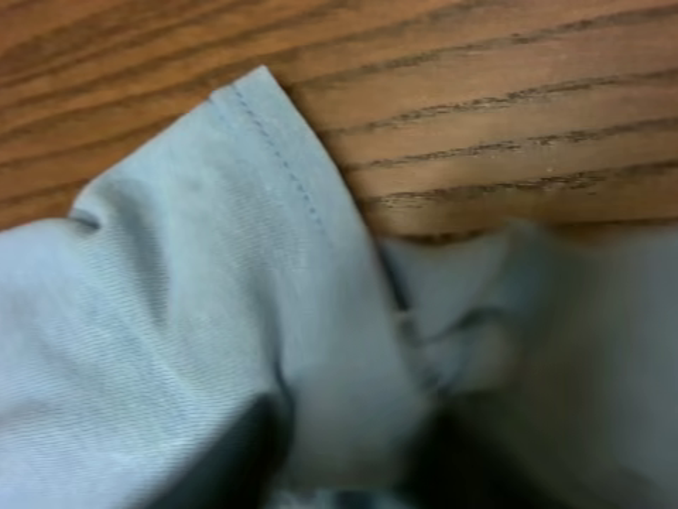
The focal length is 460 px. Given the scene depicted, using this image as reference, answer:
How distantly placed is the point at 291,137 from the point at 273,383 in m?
0.057

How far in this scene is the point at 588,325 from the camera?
0.092 m

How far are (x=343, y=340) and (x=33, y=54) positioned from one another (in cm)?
12.2

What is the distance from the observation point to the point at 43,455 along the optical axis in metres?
0.131

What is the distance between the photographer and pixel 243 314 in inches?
4.25

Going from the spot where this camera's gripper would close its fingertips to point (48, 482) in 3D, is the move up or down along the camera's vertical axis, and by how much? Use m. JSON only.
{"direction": "down", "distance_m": 0.032}

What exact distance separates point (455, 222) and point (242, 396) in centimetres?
6.4

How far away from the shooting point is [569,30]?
0.091 m

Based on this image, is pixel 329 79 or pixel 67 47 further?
pixel 67 47

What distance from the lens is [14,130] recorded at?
135mm

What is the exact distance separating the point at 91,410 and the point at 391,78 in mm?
116

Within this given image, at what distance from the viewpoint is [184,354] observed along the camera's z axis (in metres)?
0.113

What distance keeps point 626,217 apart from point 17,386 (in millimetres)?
162

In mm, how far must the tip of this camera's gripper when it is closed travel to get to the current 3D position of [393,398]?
12

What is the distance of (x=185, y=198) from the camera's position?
112 mm

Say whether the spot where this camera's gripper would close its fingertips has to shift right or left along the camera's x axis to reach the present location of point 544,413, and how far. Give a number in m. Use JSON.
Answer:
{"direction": "right", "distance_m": 0.042}

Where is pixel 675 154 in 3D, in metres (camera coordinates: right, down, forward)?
(0.065, -0.019, 0.087)

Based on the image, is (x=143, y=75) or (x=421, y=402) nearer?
(x=421, y=402)

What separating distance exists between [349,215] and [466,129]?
0.031 meters

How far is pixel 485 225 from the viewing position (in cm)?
9.8

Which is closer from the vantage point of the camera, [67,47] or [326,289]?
[326,289]

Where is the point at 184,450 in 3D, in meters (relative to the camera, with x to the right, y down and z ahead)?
(-0.040, 0.050, 0.118)

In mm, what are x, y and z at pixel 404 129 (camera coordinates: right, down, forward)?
(15, -28, 102)

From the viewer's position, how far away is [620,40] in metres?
0.088

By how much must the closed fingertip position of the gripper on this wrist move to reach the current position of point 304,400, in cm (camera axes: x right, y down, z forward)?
(-0.8, -0.2, 0.7)
